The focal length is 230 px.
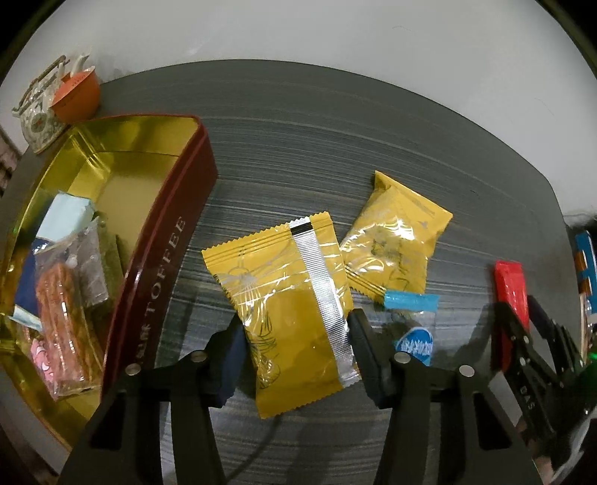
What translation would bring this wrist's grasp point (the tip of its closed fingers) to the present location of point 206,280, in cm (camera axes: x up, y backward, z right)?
(1.7, -0.8, -5.9)

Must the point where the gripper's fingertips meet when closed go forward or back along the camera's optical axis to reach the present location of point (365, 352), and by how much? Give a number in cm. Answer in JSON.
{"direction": "back", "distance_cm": 4.7}

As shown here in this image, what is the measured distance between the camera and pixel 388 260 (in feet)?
0.462

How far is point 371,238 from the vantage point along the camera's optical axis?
0.144 m

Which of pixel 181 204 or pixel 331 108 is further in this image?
pixel 331 108

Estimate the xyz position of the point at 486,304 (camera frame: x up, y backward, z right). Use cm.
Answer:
(-4.7, -15.4, 17.0)

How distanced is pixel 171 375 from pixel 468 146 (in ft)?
1.265

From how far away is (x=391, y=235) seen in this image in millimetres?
142

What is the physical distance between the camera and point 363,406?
12.1 centimetres

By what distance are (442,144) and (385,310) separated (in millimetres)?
221

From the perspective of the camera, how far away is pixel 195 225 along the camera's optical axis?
15.0cm

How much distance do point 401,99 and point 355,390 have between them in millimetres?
340

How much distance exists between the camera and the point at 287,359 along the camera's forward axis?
10.6cm

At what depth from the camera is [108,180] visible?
0.152 metres

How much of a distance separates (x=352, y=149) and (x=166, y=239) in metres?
0.169

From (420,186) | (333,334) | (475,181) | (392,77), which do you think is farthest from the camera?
(392,77)

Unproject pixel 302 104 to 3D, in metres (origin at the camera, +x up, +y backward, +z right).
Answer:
(0.158, -0.209, 0.004)

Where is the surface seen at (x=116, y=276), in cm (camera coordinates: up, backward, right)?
(-1.7, -12.2, -12.6)

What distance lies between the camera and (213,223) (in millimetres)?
153

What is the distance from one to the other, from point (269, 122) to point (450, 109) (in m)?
0.313

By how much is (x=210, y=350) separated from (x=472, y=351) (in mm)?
195

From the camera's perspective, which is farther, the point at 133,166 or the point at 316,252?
the point at 133,166

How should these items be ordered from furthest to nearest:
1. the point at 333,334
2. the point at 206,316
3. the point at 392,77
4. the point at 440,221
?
the point at 392,77, the point at 440,221, the point at 206,316, the point at 333,334

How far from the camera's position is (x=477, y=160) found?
0.226 meters

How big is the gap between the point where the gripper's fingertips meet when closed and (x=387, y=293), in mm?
55

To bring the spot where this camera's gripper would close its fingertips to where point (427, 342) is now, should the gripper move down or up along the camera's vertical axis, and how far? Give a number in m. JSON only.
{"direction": "down", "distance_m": 0.019}
